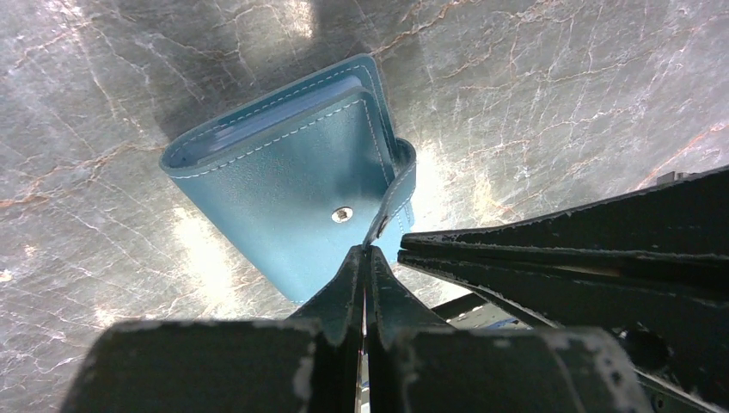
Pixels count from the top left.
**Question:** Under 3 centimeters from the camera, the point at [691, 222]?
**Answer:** No.

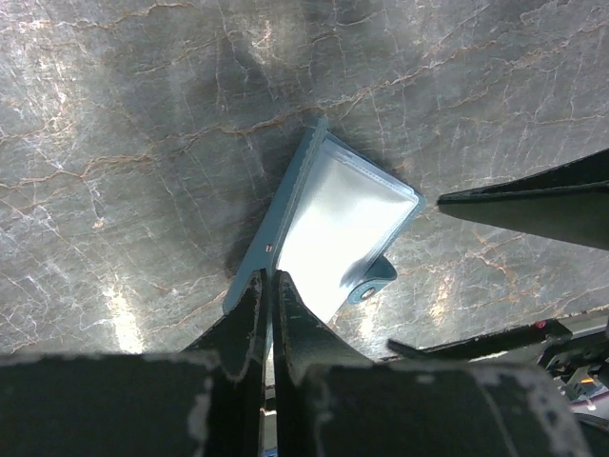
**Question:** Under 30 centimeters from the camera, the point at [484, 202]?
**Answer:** Yes.

